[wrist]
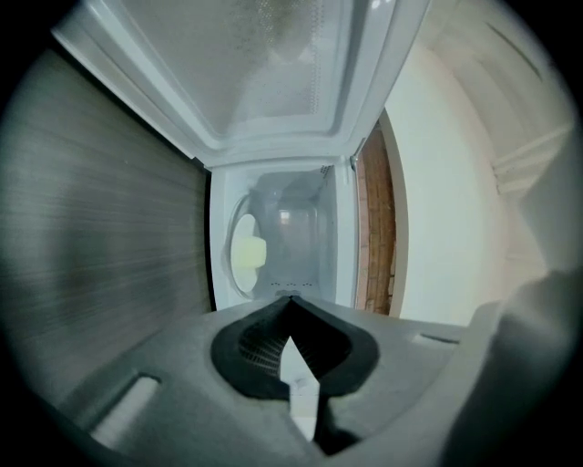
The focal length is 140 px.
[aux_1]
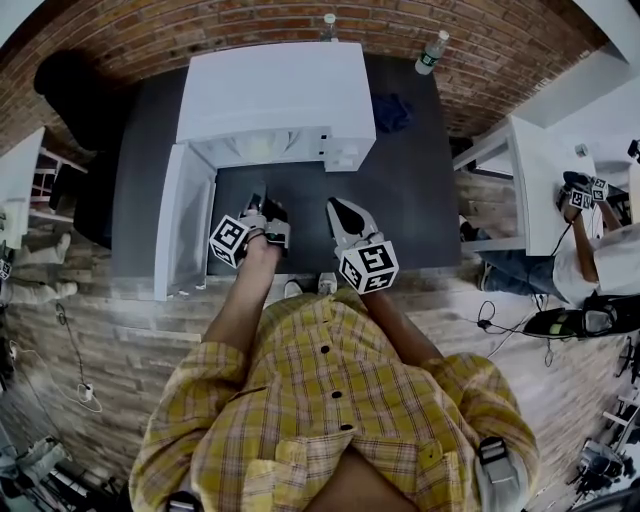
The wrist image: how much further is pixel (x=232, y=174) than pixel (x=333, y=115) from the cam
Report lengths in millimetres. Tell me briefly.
Relative to pixel (x=333, y=115), pixel (x=232, y=174) is further back by 98 mm.
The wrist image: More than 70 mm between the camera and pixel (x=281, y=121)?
yes
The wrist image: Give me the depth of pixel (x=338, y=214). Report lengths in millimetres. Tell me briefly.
Pixel (x=338, y=214) sits 198 mm from the camera.
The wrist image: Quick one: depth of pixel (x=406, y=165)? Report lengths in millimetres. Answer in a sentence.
Relative to the camera, pixel (x=406, y=165) sits at a depth of 541 mm.
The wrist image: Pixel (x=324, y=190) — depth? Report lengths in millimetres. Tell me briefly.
The depth at pixel (x=324, y=190) is 300 mm.
